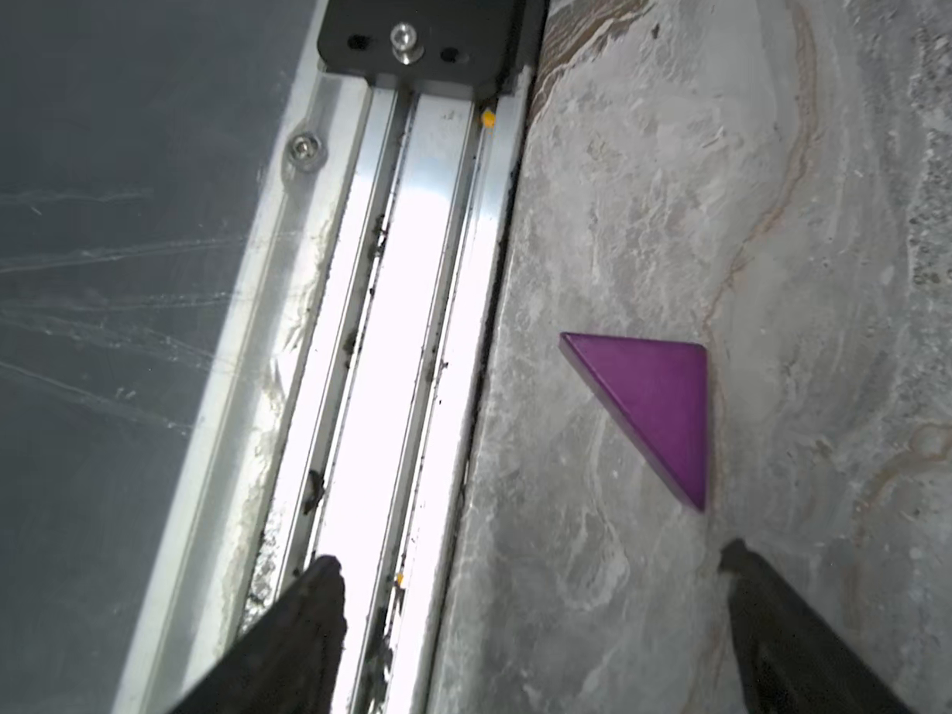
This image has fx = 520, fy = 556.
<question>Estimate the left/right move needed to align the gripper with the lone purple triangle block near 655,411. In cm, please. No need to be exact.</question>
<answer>3 right</answer>
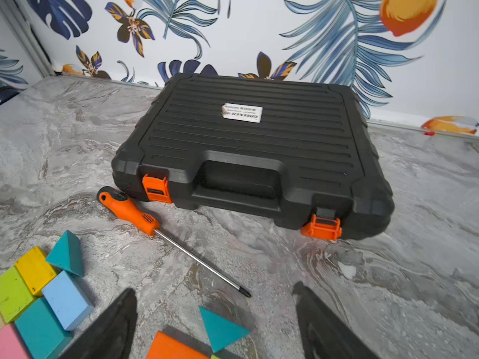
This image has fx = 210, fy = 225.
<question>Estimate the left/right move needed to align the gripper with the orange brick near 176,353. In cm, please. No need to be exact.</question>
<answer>4 left</answer>
